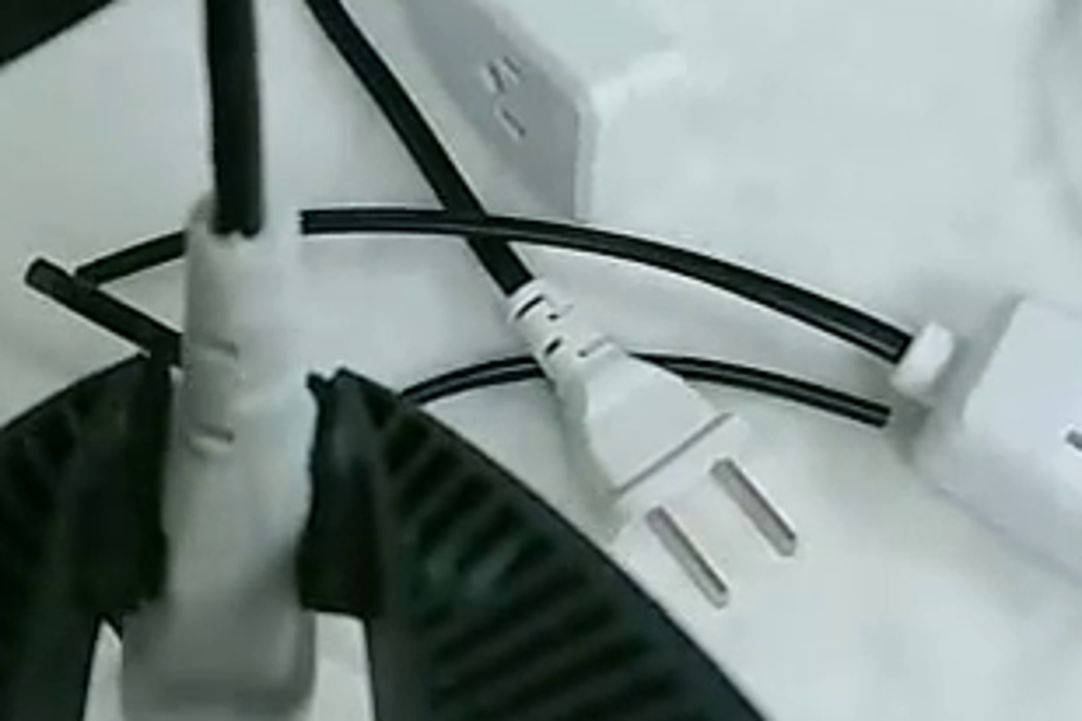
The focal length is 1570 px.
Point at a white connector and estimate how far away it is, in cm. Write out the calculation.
Position in the image: (653, 439)
Opposite edges: (600, 498), (684, 382)
Apparent size = √((684 - 600)² + (498 - 382)²) = 143 px
Physical size ≈ 2.1 cm
Distance = focal length × physical size / apparent size = 1570 × 2.1 / 143 = 23.1 cm
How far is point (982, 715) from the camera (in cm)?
20.9
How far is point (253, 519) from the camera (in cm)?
12.3
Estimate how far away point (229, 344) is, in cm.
11.6
